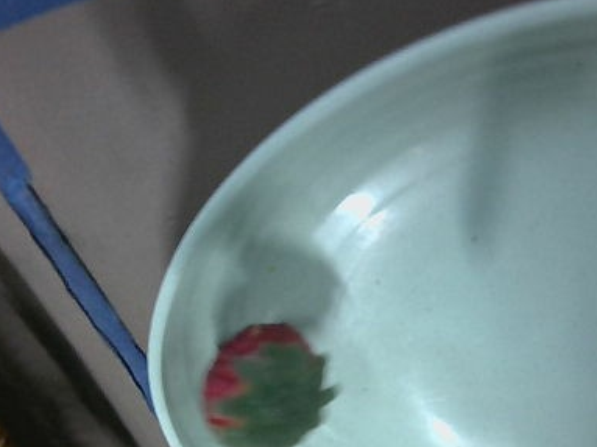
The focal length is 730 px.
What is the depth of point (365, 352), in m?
0.194
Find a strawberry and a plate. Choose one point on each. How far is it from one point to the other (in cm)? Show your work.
Strawberry: at (264, 396), depth ≈ 18.6 cm
Plate: at (518, 226), depth ≈ 16.3 cm
Offset in the image plane ≈ 7.1 cm
Depth offset = 18.6 - 16.3 = 2.3 cm
Distance = sqrt(offset in the image plane^2 + depth offset^2) = sqrt(7.1^2 + 2.3^2) = 7.5 cm
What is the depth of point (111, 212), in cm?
17.1
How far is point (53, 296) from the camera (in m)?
0.191
